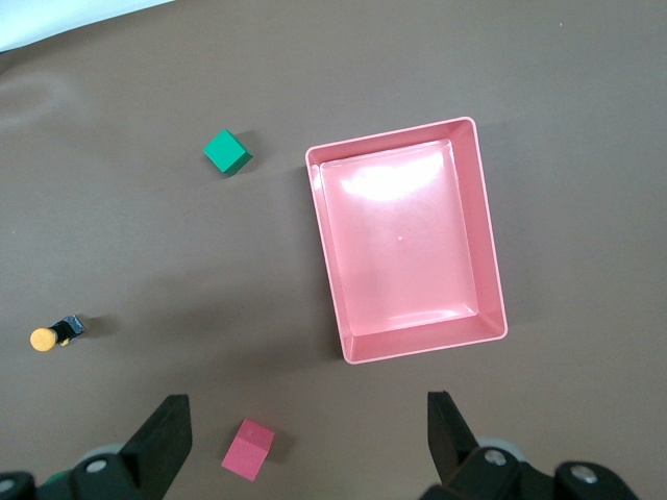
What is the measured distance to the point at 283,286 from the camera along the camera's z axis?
688 mm

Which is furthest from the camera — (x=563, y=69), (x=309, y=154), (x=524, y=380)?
(x=524, y=380)

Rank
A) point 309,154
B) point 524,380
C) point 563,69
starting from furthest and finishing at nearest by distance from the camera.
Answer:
point 524,380, point 563,69, point 309,154

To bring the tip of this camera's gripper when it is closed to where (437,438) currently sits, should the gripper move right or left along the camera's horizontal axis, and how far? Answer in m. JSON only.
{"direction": "right", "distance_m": 0.046}

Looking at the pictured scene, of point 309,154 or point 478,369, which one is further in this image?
point 478,369

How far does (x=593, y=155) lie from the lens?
644 mm

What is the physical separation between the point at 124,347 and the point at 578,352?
0.787m

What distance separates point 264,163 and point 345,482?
1.904 feet

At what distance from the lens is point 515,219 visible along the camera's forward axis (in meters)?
0.660

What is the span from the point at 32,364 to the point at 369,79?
0.773m

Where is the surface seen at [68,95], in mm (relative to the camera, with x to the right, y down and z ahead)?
(-449, -263, 670)

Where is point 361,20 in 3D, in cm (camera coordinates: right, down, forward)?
(4.1, -37.0, 63.9)

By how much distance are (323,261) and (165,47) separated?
439 mm

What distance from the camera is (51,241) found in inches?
27.42

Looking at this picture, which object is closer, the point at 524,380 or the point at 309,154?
the point at 309,154

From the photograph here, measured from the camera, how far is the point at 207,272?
0.691 m

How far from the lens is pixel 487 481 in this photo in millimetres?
94

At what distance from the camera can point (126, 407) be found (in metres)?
0.721

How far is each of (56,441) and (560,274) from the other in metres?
0.940

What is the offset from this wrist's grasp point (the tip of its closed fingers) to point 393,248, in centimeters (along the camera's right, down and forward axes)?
(10.7, -6.5, 50.9)

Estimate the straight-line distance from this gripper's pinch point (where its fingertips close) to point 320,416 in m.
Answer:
0.591

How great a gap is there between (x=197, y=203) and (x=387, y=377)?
440 millimetres

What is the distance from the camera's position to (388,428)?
705 millimetres

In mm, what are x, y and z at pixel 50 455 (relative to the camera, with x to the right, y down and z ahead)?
(-526, 377, 737)

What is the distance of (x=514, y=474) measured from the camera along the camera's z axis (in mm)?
97

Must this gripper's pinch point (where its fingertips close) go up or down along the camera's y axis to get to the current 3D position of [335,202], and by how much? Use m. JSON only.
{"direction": "up", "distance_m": 0.141}

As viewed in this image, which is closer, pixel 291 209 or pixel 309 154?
pixel 309 154
